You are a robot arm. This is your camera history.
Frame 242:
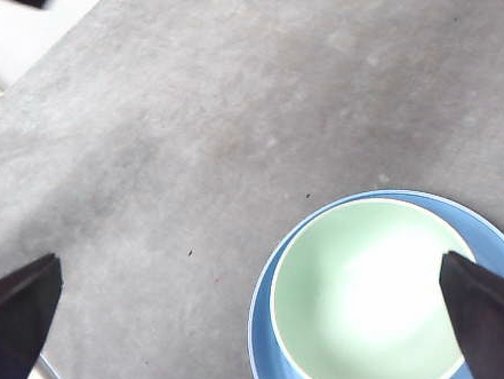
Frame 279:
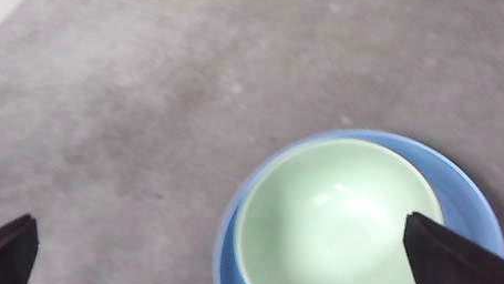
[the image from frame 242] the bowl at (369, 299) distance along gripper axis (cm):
21.3
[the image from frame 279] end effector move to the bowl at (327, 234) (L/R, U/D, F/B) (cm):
right: 8.3, down: 16.1, forward: 22.5
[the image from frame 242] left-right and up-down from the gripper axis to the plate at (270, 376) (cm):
right: 1.4, down: 21.3
